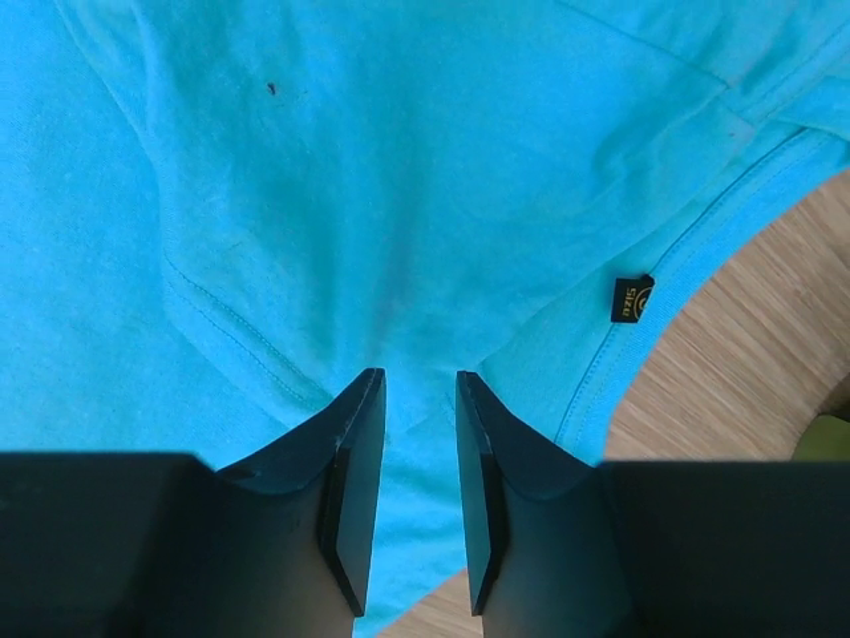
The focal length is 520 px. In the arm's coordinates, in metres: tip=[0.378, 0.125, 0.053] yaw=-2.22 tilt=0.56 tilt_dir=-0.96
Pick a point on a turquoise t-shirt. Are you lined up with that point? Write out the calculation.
Turquoise t-shirt: pixel (267, 200)
Spot straight below the gripper: (400, 338)
Offset right in the image ≈ -0.039 m
Offset up in the image ≈ 0.050 m
Image right, in the arm's axes = (cos(yaw), sin(yaw)) = (cos(-2.22), sin(-2.22)) = (-0.605, -0.797)
Image up, in the arm's axes = (-sin(yaw), cos(yaw)) = (0.797, -0.605)
Move = offset right · image right + offset up · image up = -0.039 · (-0.605, -0.797) + 0.050 · (0.797, -0.605) = (0.063, 0.001) m
Goal = tip + move = (0.378, 0.125) + (0.063, 0.001) = (0.441, 0.126) m
Distance to move = √(0.063² + 0.001²) = 0.063 m
Lined up (within 0.02 m)? 0.063 ≥ 0.02, so no
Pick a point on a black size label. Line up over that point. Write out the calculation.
Black size label: pixel (630, 291)
Spot straight below the gripper: (400, 338)
Offset right in the image ≈ 0.081 m
Offset up in the image ≈ 0.015 m
Image right, in the arm's axes = (cos(yaw), sin(yaw)) = (cos(-2.22), sin(-2.22)) = (-0.605, -0.797)
Image up, in the arm's axes = (-sin(yaw), cos(yaw)) = (0.797, -0.605)
Move = offset right · image right + offset up · image up = 0.081 · (-0.605, -0.797) + 0.015 · (0.797, -0.605) = (-0.037, -0.074) m
Goal = tip + move = (0.378, 0.125) + (-0.037, -0.074) = (0.341, 0.051) m
Distance to move = √((-0.037)² + (-0.074)²) = 0.083 m
Lined up already (within 0.02 m)? 0.083 ≥ 0.02, so no
